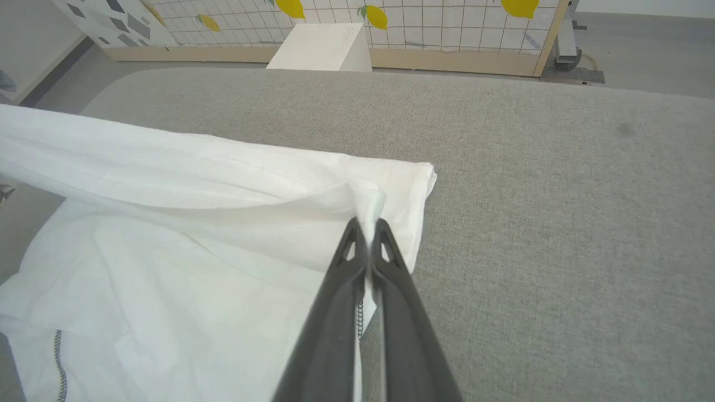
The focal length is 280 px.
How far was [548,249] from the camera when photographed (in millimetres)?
174

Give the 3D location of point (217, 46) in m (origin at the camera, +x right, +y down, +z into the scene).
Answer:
(-0.527, -0.580, 1.011)

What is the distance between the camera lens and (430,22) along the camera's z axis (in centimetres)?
69.1

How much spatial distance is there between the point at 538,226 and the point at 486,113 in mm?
116

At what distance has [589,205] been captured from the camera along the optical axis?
0.603 feet

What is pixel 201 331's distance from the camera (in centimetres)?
18.6

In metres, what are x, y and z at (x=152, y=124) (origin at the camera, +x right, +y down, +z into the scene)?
(-0.261, -0.096, 0.342)

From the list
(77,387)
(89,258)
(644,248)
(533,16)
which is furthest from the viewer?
(533,16)

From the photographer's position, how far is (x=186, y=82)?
1.276ft

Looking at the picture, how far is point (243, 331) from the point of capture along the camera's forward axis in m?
0.18

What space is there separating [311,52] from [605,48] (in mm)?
800

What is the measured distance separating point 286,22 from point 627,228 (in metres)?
0.95

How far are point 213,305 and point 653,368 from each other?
0.872ft

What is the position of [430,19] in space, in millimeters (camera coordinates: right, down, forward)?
(184, -459, 685)

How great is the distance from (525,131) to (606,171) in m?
0.06

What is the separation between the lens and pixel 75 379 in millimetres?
196

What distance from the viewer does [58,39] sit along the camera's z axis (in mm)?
1383

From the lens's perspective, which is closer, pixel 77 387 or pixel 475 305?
pixel 475 305

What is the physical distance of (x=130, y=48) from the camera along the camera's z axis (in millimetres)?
1186

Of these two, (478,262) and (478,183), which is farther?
(478,183)

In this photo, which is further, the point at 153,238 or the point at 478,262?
the point at 153,238

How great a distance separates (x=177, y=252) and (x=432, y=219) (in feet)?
0.66

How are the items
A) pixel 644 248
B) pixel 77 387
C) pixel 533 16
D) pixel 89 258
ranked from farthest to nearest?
pixel 533 16, pixel 89 258, pixel 77 387, pixel 644 248
